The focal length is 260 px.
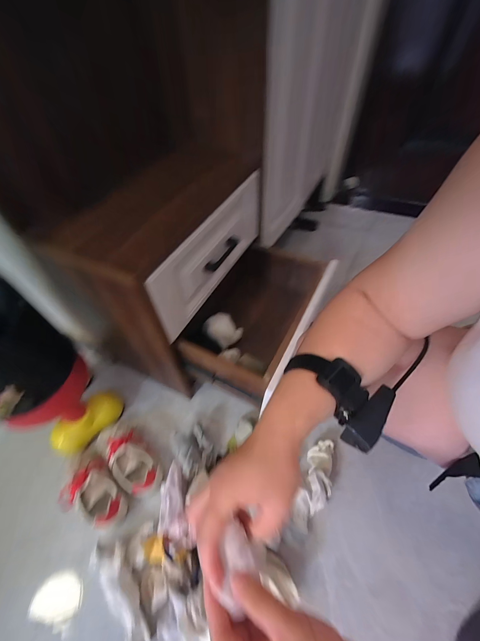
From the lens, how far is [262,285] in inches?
29.89

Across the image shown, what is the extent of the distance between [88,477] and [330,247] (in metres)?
1.13

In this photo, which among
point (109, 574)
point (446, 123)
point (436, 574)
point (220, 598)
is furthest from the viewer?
point (446, 123)

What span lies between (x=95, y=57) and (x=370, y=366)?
59.0cm

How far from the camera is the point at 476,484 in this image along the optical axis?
0.31m

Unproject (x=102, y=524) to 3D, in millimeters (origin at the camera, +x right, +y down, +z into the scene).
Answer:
(-287, 426, 478)

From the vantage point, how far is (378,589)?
0.45 meters

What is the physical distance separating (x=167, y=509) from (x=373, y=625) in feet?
1.38

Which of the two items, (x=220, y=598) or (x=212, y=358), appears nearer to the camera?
(x=220, y=598)

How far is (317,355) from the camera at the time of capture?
275 mm

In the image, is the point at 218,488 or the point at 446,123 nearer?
the point at 218,488

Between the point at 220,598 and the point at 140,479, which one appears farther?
the point at 140,479

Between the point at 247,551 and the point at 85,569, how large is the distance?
594 mm

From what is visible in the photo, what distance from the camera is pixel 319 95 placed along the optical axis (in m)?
1.02

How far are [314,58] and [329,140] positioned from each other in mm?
427

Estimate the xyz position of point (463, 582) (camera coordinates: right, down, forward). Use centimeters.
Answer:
(42.1, 49.9, 46.0)

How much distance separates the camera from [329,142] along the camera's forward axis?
4.131 feet

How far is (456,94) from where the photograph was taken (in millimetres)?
1171

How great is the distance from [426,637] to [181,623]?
428mm

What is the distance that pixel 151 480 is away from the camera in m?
0.54

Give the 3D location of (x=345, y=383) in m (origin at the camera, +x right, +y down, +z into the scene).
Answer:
(0.102, 0.065, 0.255)

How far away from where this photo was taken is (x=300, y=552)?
19.08 inches

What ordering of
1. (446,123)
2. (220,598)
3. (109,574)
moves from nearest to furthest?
(220,598), (109,574), (446,123)
